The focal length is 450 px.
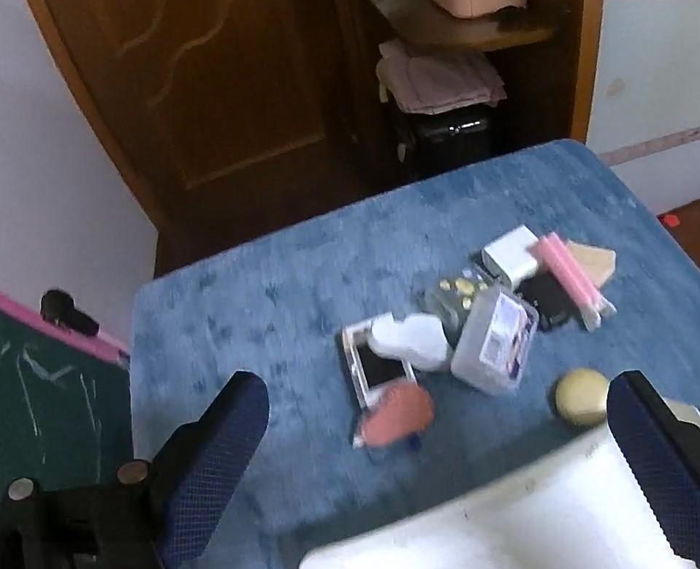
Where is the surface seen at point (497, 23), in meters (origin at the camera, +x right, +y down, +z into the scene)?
(0.273, -0.514, 0.743)

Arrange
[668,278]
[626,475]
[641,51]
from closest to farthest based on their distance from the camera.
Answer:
[626,475]
[668,278]
[641,51]

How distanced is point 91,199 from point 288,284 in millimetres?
990

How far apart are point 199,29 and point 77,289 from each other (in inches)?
30.54

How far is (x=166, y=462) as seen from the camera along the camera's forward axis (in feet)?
0.265

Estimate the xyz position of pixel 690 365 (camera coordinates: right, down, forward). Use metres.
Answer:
(0.324, 0.087, 0.339)

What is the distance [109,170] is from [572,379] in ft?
4.729

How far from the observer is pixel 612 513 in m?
0.294

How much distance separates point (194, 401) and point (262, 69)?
42.87 inches

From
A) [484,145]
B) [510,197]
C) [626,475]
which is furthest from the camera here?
[484,145]

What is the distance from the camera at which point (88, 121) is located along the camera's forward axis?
1.182 m

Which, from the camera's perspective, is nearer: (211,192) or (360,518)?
(360,518)

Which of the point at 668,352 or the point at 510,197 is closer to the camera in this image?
the point at 668,352

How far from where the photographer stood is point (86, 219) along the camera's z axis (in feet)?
3.676

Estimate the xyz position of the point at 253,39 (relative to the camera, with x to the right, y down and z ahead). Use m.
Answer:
(-0.309, -0.693, 1.151)

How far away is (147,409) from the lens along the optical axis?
1.535 feet

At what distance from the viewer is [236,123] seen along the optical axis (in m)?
1.356

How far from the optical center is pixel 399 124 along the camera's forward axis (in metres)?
1.239

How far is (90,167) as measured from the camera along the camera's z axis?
1184mm

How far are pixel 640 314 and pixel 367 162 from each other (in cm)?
128.0

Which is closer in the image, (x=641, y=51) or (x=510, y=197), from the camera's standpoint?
(x=510, y=197)

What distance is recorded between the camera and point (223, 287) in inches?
21.37

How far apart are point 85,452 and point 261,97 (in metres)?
1.132
